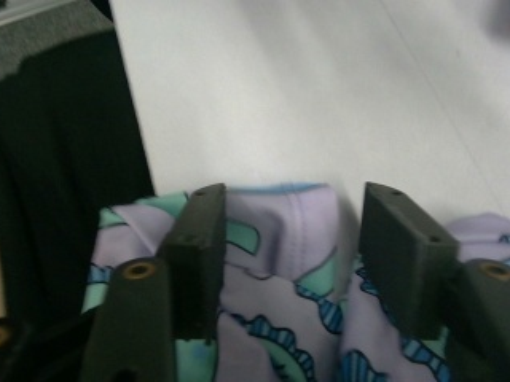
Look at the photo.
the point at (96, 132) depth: 221 mm
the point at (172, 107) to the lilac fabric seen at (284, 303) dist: 88 mm
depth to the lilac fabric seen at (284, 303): 89 mm
